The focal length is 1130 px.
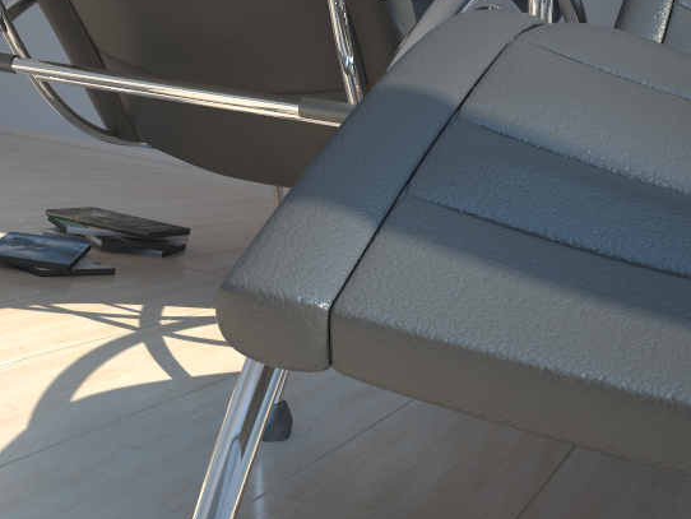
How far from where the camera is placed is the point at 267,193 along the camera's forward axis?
4528mm

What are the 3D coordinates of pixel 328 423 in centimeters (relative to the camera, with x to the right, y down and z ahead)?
(-2, 23, 156)

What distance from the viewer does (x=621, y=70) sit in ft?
3.05

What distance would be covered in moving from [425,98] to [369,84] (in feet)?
3.55

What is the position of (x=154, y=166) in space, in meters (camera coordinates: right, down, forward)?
(-0.85, -0.41, 4.96)

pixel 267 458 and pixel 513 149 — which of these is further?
pixel 267 458

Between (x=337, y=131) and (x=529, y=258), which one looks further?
(x=337, y=131)

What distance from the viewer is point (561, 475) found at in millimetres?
1511

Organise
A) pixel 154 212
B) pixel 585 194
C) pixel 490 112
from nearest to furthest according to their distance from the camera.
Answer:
pixel 585 194 < pixel 490 112 < pixel 154 212

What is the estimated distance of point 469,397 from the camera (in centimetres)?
58

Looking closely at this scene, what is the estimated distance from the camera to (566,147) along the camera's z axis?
2.59 ft

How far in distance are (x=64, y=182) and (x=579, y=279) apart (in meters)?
3.42

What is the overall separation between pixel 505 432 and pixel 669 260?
3.40 feet

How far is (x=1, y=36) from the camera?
549cm

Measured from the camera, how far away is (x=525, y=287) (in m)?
0.62

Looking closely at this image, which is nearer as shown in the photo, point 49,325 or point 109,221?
point 49,325

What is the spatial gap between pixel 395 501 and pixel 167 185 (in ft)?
10.1

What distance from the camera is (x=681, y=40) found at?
1754mm

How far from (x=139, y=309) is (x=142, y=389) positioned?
0.52m

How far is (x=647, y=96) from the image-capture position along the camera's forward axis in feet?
2.85

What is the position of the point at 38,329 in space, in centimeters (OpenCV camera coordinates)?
(-50, 12, 182)

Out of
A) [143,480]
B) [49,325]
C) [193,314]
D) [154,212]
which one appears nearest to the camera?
[143,480]

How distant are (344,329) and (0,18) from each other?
4.83 ft
